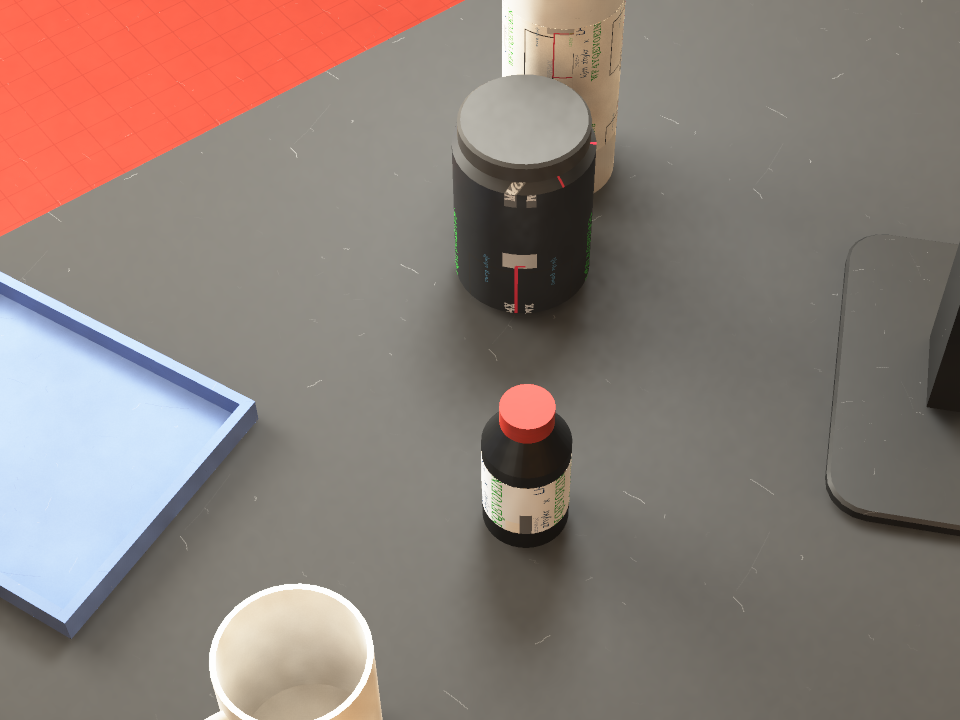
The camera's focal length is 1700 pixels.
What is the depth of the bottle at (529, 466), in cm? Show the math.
Real size ≈ 4.8 cm
Endpoints: (481, 466), (570, 466)
Size in the image = 570 - 481 = 89 px
Depth = focal length · real size / size in the image = 1700 · 4.8 / 89 = 91.7 cm
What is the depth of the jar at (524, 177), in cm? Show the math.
Real size ≈ 14.9 cm
Endpoints: (524, 74), (524, 312)
Size in the image = 312 - 74 = 238 px
Depth = focal length · real size / size in the image = 1700 · 14.9 / 238 = 106.4 cm
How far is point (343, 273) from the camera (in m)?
1.10
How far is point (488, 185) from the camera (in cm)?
98.9
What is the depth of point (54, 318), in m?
1.07
